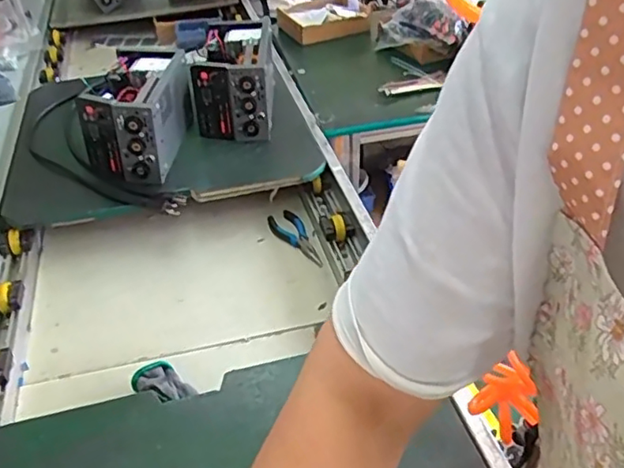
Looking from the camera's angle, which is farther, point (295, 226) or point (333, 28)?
point (333, 28)

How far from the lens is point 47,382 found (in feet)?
2.77

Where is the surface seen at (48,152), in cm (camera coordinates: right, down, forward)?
(-52.4, -16.2, 116.5)

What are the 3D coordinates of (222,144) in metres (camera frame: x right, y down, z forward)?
(-0.184, -0.184, 1.209)

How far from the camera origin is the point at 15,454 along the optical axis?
66.3 cm

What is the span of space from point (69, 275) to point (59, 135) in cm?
38.9

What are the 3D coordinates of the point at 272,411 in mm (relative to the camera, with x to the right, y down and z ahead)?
(-47, 210, 700)

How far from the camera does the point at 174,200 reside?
1.03 meters

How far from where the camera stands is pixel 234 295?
0.97 m

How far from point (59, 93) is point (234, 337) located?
33.27 inches

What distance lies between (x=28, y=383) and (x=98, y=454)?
0.25 metres

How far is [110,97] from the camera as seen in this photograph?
1029 mm

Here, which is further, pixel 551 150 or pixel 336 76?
pixel 336 76

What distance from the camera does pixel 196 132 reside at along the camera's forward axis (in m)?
1.26

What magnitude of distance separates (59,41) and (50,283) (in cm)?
115.3

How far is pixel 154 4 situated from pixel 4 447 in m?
1.61

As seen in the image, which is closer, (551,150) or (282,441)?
(551,150)

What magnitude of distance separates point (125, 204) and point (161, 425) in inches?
18.59

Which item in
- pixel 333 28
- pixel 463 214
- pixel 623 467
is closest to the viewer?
pixel 623 467

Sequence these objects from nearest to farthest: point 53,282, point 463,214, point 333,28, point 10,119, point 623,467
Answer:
1. point 623,467
2. point 463,214
3. point 53,282
4. point 10,119
5. point 333,28

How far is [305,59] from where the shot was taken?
1.51 metres

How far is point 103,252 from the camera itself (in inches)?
40.89

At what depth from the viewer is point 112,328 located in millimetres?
918
